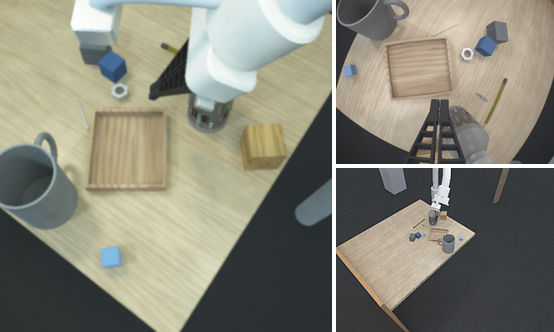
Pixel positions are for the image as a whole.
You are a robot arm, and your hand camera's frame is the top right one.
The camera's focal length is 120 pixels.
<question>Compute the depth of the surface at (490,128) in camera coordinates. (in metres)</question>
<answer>Roughly 0.287 metres</answer>
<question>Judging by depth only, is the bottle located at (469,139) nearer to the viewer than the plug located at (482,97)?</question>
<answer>Yes</answer>
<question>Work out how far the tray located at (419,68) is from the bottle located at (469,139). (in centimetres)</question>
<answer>Roughly 16.7 centimetres</answer>
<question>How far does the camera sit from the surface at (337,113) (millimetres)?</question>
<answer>Roughly 977 millimetres</answer>
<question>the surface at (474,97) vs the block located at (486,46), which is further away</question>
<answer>The surface at (474,97)</answer>
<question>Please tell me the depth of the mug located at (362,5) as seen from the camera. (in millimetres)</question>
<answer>Roughly 154 millimetres</answer>
